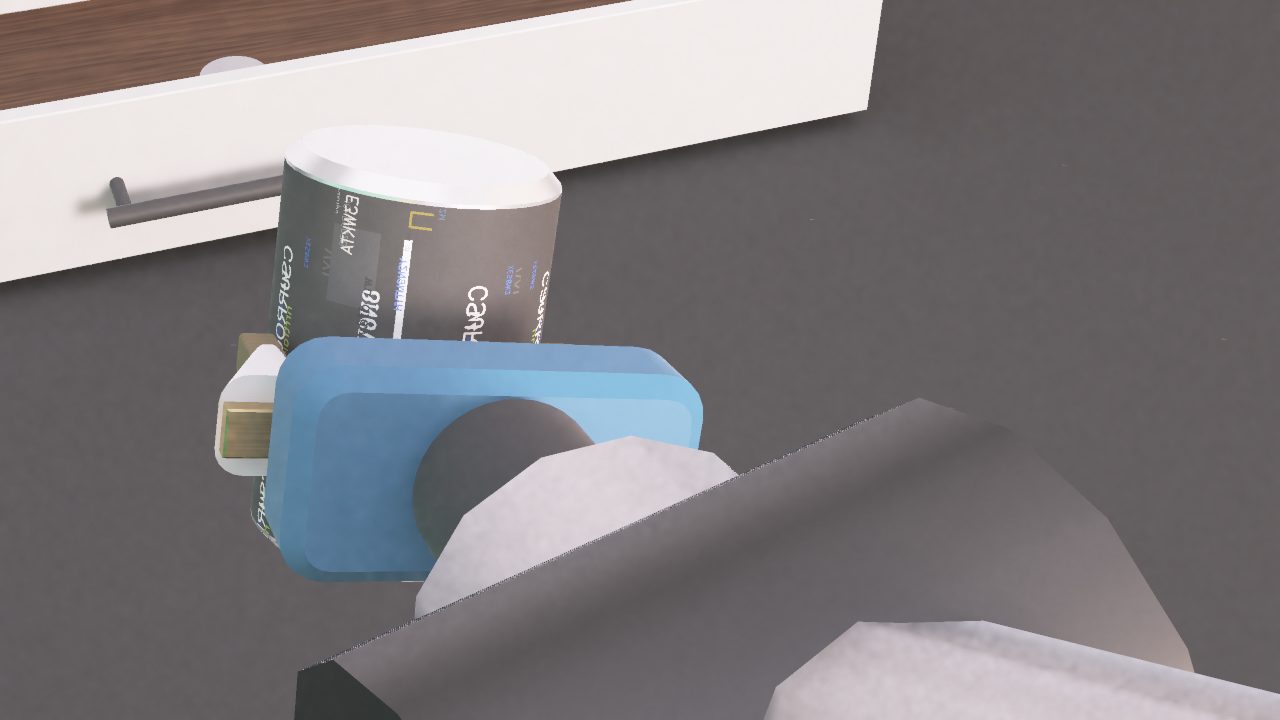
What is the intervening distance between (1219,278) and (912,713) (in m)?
0.951

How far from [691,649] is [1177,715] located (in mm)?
74

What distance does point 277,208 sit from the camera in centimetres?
113.8

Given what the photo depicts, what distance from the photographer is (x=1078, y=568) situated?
314 millimetres

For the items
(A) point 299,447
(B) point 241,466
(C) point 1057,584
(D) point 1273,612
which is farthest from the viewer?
(D) point 1273,612

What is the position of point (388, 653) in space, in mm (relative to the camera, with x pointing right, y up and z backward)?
(-38, -44, -302)

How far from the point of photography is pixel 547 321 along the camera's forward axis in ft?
3.655

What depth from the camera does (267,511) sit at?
0.468 metres

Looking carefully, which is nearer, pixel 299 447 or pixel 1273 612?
pixel 299 447

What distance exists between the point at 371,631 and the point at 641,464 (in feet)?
1.941

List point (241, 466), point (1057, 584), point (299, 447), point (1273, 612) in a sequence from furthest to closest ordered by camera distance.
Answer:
point (1273, 612)
point (241, 466)
point (299, 447)
point (1057, 584)

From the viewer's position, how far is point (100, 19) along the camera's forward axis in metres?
1.299

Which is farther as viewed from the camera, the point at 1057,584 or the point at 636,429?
the point at 636,429

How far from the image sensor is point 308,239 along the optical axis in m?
0.513

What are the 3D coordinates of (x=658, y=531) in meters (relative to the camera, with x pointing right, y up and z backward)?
(0.003, -0.028, -0.324)

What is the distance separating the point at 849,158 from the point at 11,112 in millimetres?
500

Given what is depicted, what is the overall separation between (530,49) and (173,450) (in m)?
0.305

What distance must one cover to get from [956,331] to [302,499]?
0.721 metres

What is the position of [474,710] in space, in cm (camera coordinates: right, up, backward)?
(-2.4, -5.0, -28.5)

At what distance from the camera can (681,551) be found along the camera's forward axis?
31.5 centimetres

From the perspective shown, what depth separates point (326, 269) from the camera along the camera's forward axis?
0.511 metres

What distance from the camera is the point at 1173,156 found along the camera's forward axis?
126.0cm
